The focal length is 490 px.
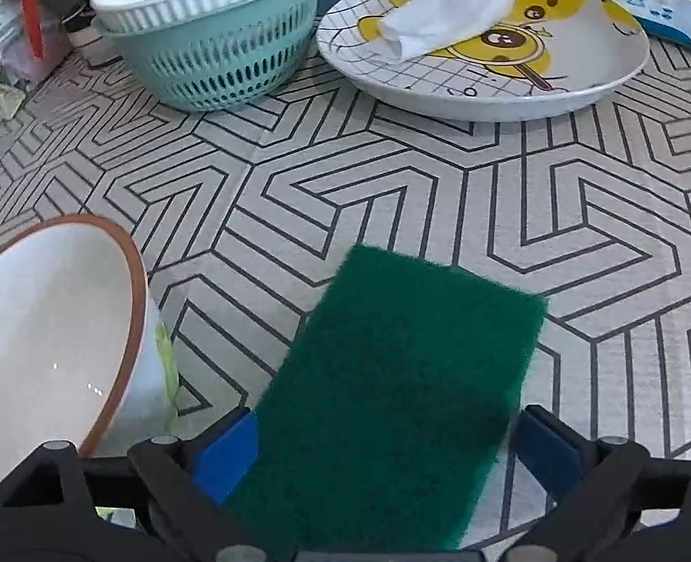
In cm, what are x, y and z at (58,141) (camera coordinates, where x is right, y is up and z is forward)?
(-23.1, 11.2, 33.8)

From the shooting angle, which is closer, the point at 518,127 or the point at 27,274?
the point at 27,274

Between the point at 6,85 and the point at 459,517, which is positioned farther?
the point at 6,85

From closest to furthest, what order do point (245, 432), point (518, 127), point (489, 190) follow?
point (245, 432) → point (489, 190) → point (518, 127)

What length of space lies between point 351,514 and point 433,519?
26mm

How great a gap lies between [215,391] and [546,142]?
0.20m

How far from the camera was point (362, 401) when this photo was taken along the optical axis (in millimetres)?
166

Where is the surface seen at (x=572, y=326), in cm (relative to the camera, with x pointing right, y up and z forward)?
(8.5, -1.7, 17.1)

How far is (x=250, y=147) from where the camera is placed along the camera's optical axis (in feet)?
0.89

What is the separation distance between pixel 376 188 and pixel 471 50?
131 mm

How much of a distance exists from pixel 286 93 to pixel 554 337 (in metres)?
0.22

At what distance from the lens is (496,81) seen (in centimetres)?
25.7

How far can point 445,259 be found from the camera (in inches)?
7.89

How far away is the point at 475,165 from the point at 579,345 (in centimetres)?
10.4

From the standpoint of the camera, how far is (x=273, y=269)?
214mm

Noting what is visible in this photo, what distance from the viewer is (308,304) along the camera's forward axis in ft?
0.65

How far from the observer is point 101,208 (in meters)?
0.27

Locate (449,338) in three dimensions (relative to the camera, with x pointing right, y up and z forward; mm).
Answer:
(37, -20, 173)

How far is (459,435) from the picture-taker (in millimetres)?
152

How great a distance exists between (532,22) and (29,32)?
45.0 cm

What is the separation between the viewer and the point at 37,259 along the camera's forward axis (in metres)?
0.17

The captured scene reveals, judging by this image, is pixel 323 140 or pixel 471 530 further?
pixel 323 140

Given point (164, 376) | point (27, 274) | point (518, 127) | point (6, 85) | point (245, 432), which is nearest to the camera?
point (245, 432)
